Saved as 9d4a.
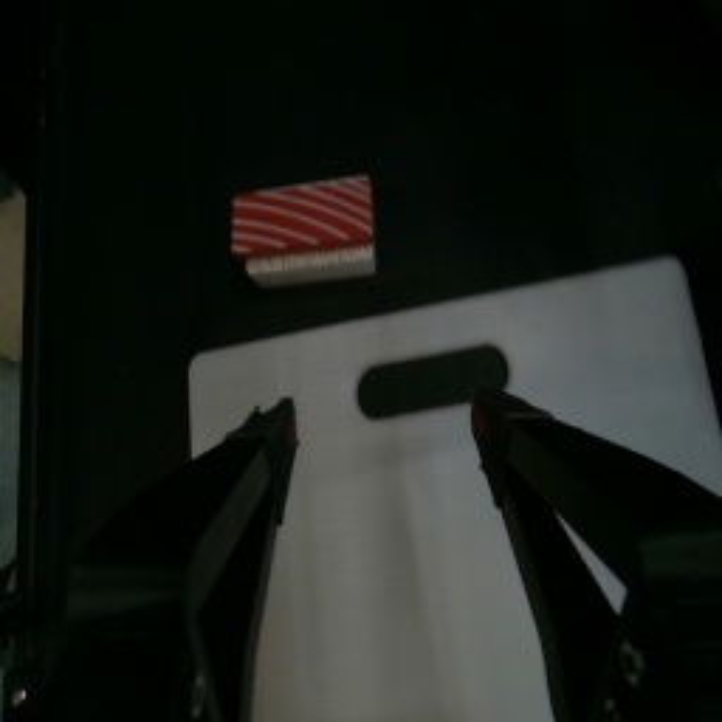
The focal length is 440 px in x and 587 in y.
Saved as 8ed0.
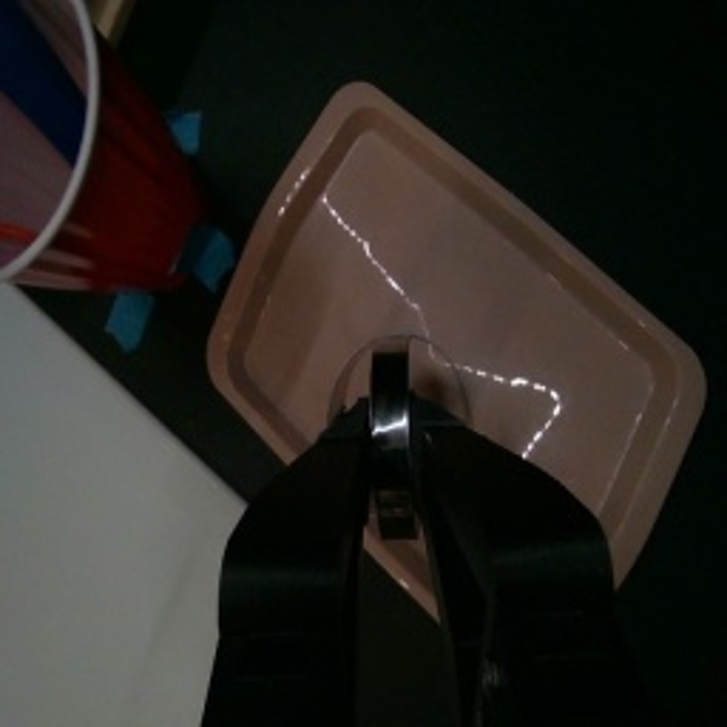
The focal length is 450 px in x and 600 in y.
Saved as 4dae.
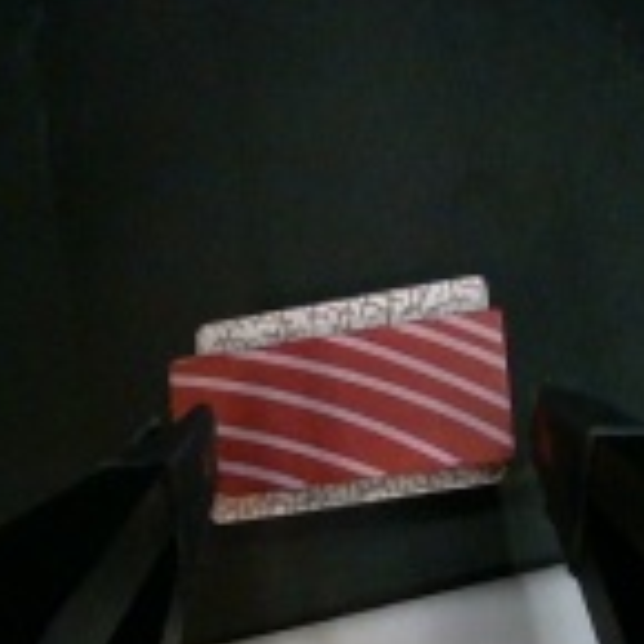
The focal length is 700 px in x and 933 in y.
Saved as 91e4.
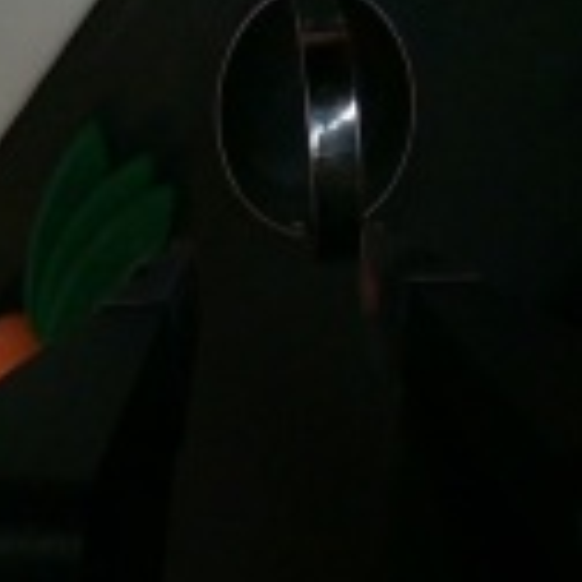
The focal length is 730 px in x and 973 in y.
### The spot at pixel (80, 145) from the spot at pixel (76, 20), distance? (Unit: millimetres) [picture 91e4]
29 millimeters

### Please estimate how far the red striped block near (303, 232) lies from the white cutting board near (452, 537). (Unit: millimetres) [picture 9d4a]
147 millimeters

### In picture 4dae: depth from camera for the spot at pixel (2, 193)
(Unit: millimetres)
213 millimeters

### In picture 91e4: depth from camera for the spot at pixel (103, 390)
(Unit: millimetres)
90 millimeters

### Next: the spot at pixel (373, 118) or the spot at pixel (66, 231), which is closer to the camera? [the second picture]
the spot at pixel (66, 231)

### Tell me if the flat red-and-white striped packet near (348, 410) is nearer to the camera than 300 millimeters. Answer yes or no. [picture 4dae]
yes

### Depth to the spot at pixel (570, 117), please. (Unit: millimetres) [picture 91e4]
231 millimeters

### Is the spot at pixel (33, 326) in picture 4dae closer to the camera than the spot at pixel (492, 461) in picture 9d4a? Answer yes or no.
no

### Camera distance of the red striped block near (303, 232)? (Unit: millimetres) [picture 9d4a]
246 millimeters

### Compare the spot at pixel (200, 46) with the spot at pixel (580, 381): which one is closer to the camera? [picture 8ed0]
the spot at pixel (580, 381)

